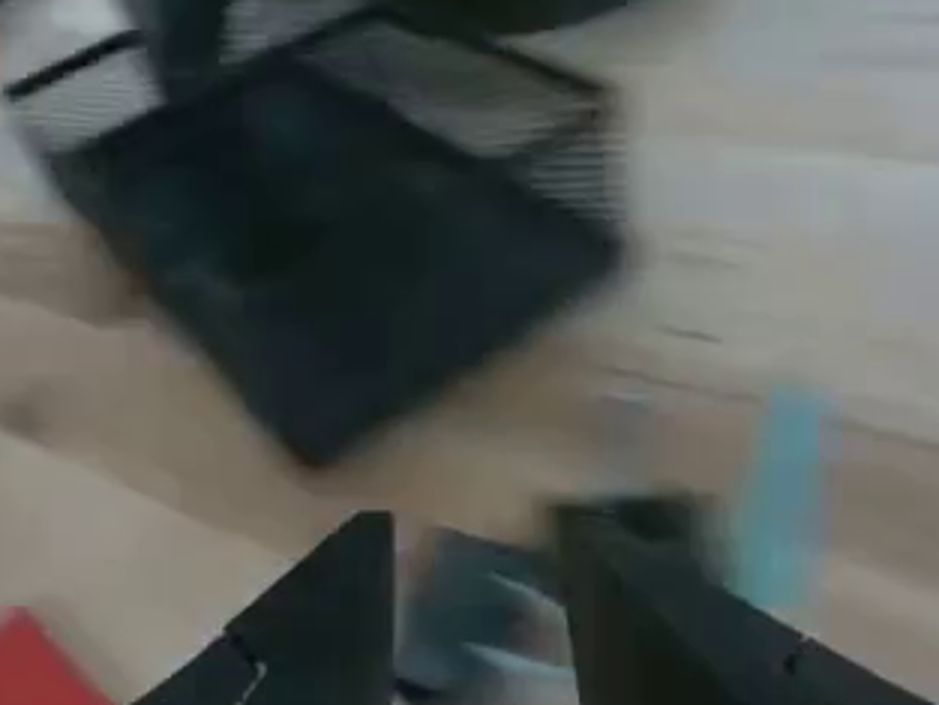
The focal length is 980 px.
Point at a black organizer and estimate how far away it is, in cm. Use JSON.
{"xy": [361, 229], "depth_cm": 29.1}
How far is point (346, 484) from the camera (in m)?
0.23
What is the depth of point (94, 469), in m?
0.25
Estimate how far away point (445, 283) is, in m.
0.26
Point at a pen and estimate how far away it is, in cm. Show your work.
Location: (784, 487)
Endpoints: (738, 492), (820, 507)
Apparent size = √((820 − 738)² + (507 − 492)²) = 83 px
Physical size ≈ 1.6 cm
Depth = focal length × physical size ÷ apparent size = 980 × 1.6 ÷ 83 = 18.9 cm
